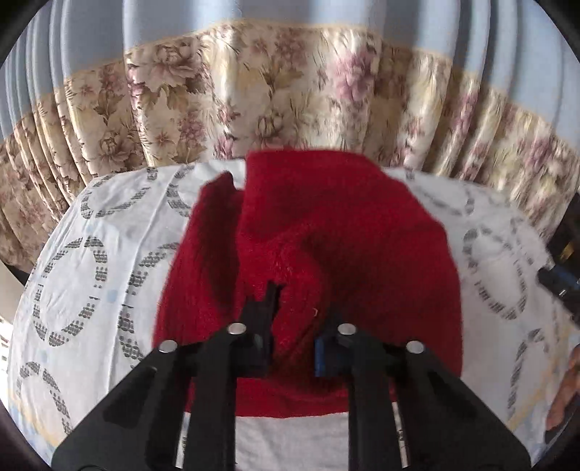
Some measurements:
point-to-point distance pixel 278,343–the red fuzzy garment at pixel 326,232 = 3.2 inches
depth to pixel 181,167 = 13.5 inches
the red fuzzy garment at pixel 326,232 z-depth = 5.7 inches
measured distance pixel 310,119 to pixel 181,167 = 11.5 inches
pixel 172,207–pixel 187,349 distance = 9.9 inches
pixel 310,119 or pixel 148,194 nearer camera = pixel 148,194
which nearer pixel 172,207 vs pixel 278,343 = pixel 278,343
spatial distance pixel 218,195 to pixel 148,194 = 6.6 inches
